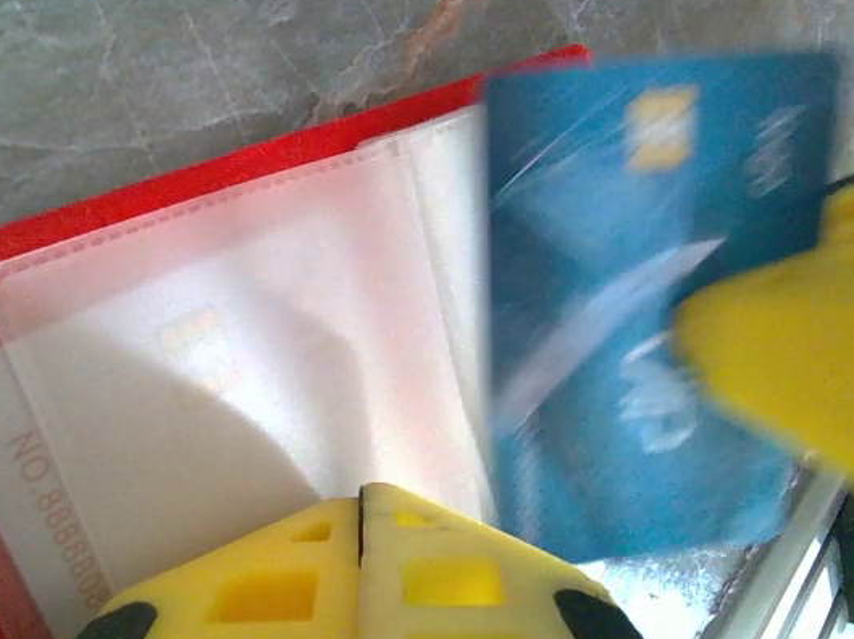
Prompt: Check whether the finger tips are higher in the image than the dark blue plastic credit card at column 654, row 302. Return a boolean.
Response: False.

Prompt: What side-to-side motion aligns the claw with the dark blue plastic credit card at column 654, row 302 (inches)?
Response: 1.8 in right, more or less.

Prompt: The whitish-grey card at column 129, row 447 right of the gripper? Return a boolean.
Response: False

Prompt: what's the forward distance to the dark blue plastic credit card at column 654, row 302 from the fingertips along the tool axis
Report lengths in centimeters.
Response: Around 2.4 cm to go.

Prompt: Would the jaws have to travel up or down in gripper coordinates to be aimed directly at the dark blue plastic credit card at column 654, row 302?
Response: Move up.

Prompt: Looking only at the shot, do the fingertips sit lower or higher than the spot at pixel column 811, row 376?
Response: In the shot, the fingertips appear lower than the spot at pixel column 811, row 376.

